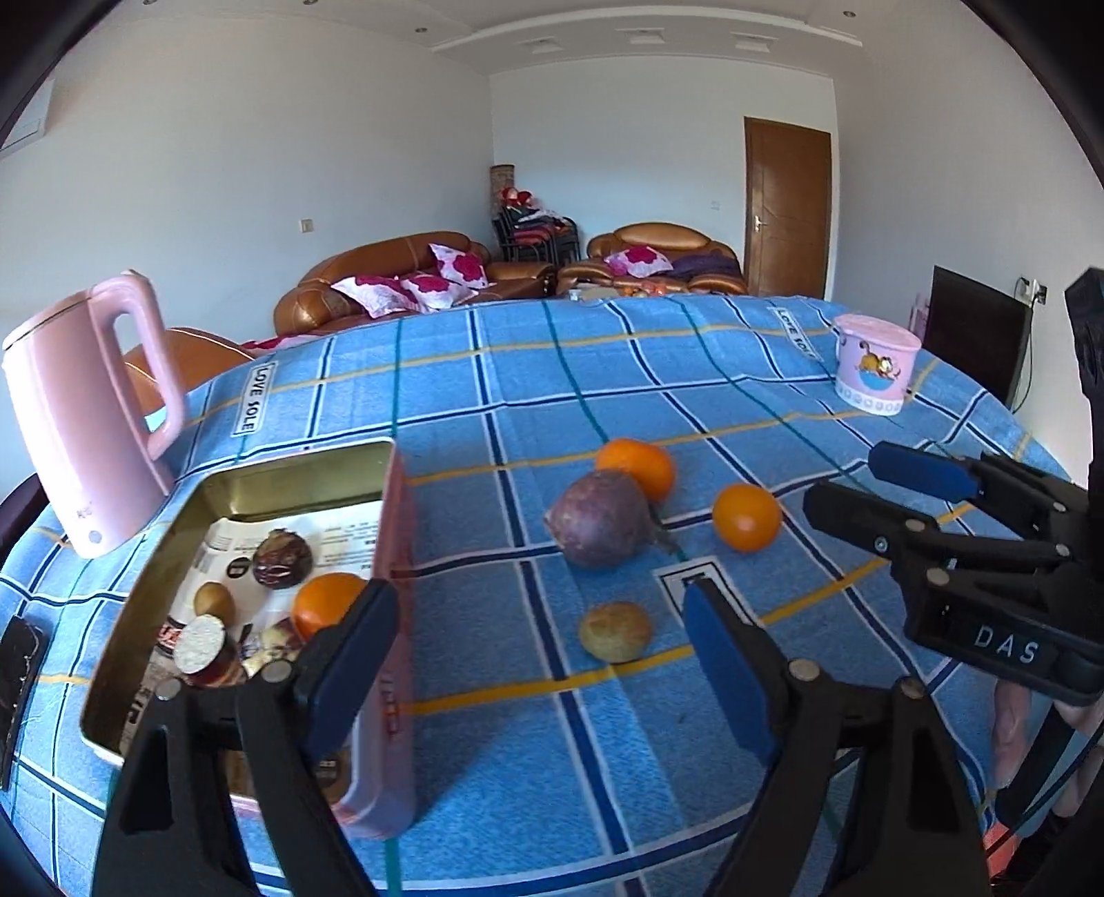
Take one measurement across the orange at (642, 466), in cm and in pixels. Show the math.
True span ≈ 4.4 cm
Edges: (606, 444), (673, 485)
Span in pixels = √((673 − 606)² + (485 − 444)²) = 79 px
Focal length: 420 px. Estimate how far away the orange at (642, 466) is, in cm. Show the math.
Depth = focal length × true span ÷ span in pixels = 420 × 4.4 ÷ 79 = 23.4 cm
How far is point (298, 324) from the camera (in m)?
1.96
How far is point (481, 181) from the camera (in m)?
3.49
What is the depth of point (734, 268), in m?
2.96
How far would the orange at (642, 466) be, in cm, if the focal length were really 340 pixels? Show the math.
Depth = focal length × true span ÷ span in pixels = 340 × 4.4 ÷ 79 = 18.9 cm
